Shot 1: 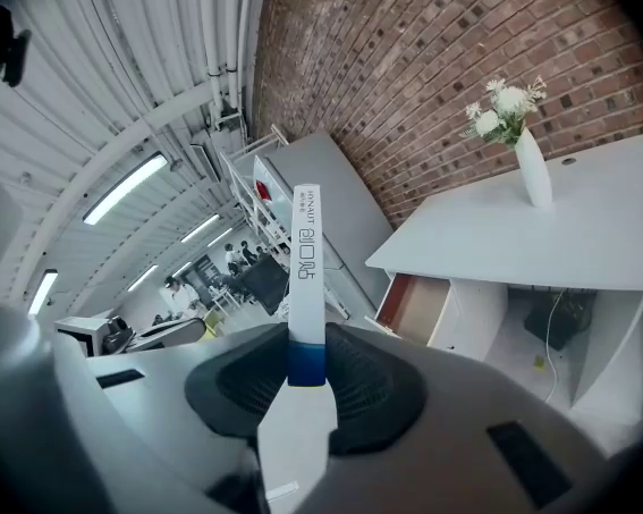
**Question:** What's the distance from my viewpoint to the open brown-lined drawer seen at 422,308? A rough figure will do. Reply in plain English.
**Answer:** The range from the camera to the open brown-lined drawer seen at 422,308 is 0.67 m.

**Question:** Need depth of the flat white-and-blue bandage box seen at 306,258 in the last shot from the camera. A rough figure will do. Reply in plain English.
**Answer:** Seen from the camera, the flat white-and-blue bandage box seen at 306,258 in the last shot lies at a depth of 0.11 m.

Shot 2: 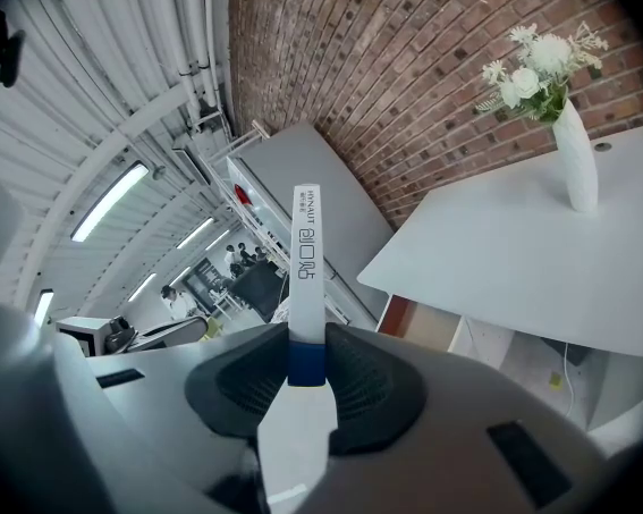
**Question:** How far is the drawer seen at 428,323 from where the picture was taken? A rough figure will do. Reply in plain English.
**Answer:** The drawer seen at 428,323 lies at roughly 0.54 m from the camera.

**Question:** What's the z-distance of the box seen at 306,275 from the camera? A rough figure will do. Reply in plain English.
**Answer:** The range from the camera to the box seen at 306,275 is 0.11 m.

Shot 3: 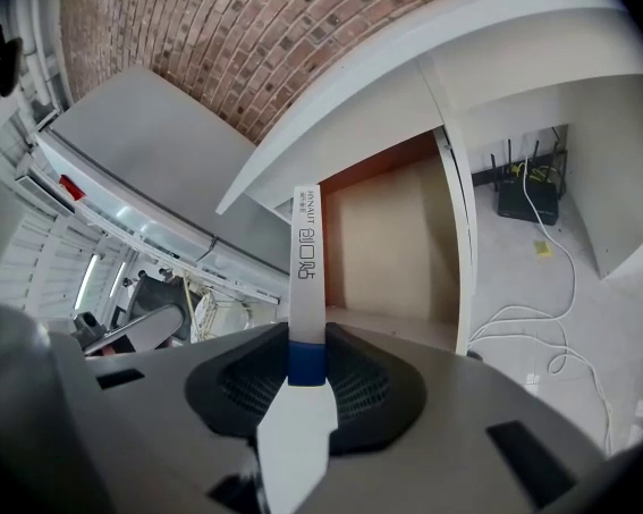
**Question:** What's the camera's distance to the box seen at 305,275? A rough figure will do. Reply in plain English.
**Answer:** The estimated depth of the box seen at 305,275 from the camera is 0.12 m.

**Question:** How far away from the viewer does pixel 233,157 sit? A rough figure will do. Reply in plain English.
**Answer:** The distance between the camera and pixel 233,157 comes out to 0.58 m.

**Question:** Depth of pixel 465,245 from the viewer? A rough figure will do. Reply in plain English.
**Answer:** Pixel 465,245 has a depth from the camera of 0.15 m.

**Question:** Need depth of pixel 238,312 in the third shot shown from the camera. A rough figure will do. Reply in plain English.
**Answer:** The photo places pixel 238,312 in the third shot shown at a depth of 1.59 m.

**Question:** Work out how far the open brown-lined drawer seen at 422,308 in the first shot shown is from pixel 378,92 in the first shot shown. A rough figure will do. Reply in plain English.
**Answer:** The distance of the open brown-lined drawer seen at 422,308 in the first shot shown from pixel 378,92 in the first shot shown is about 1.04 m.

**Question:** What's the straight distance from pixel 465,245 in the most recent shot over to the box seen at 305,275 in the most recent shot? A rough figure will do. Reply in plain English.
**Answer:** Pixel 465,245 in the most recent shot and the box seen at 305,275 in the most recent shot are 0.17 m apart.

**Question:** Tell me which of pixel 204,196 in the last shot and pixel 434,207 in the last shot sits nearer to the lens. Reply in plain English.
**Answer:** Comparing pixel 204,196 in the last shot and pixel 434,207 in the last shot, the smaller distance from the camera belongs to pixel 434,207 in the last shot.

